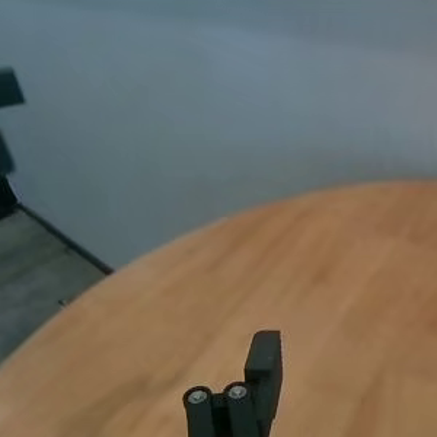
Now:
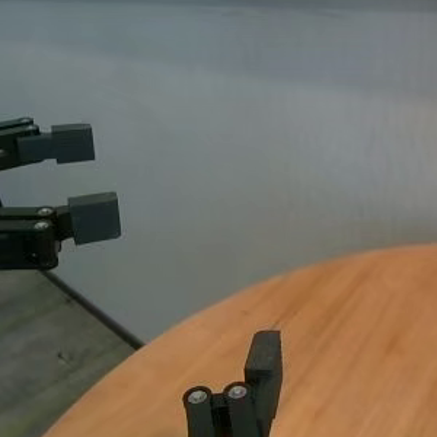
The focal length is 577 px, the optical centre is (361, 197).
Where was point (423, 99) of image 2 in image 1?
[362, 43]
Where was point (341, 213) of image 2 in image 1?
[300, 156]
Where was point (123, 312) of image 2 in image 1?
[117, 259]
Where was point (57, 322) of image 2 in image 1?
[57, 271]
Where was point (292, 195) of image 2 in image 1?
[255, 141]
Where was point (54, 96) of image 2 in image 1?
[31, 50]
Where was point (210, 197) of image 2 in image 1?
[182, 145]
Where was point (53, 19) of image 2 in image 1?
out of view
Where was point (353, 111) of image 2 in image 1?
[301, 56]
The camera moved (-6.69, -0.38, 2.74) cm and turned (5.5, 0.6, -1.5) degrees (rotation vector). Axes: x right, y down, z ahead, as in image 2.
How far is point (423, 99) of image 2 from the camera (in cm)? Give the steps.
In image 1: (362, 43)
Lens distortion: small
Corrected for the turn = (362, 43) rotated by (-5.5, -0.6, 1.5) degrees = (359, 101)
Parallax in x = 359 - 423 = -64 px
Pixels from centre = 359 - 361 = -2 px
Depth = (focal length * move right - pixels from centre * move ahead) / parallax = (577 * (-6.69) - (-2) * 2.74) / (-64) = (-3860.13 - (-5.48)) / (-64) = -3854.65 / (-64) = 60.2 cm
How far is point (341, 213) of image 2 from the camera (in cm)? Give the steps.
In image 1: (300, 156)
Lens distortion: small
Corrected for the turn = (300, 156) rotated by (-5.5, -0.6, 1.5) degrees = (294, 210)
Parallax in x = 294 - 341 = -47 px
Pixels from centre = 294 - 361 = -67 px
Depth = (focal length * move right - pixels from centre * move ahead) / parallax = (577 * (-6.69) - (-67) * 2.74) / (-47) = (-3860.13 - (-183.58)) / (-47) = -3676.55 / (-47) = 78.2 cm
